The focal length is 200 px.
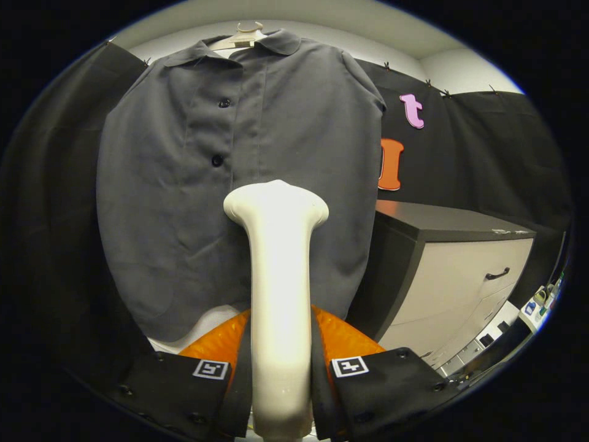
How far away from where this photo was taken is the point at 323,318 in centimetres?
11.8

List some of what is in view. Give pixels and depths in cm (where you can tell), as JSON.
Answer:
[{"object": "dark-topped cabinet", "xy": [454, 270]}, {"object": "pale hanger", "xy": [240, 38]}, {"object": "grey shirt", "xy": [203, 184], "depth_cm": 22.3}]

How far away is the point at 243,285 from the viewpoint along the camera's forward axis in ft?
0.775

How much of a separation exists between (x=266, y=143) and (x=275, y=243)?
6.21 inches

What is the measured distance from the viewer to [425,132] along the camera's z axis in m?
0.986

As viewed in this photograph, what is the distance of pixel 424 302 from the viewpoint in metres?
0.221

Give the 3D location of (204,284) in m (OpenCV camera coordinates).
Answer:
(-0.117, 0.094, 0.230)

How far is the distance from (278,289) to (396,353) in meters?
0.081

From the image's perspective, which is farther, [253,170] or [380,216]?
[380,216]

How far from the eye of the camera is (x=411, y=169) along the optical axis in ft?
3.374

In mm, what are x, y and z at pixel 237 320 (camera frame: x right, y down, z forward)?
(-37, 75, 114)

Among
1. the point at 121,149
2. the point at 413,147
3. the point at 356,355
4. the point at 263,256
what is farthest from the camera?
the point at 413,147

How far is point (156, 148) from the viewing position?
0.205 m

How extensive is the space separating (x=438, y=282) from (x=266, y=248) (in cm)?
24.2

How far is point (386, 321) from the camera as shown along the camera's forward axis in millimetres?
221

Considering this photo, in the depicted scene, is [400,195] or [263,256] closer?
[263,256]

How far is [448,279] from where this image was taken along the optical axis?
214 millimetres

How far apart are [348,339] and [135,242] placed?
272 millimetres
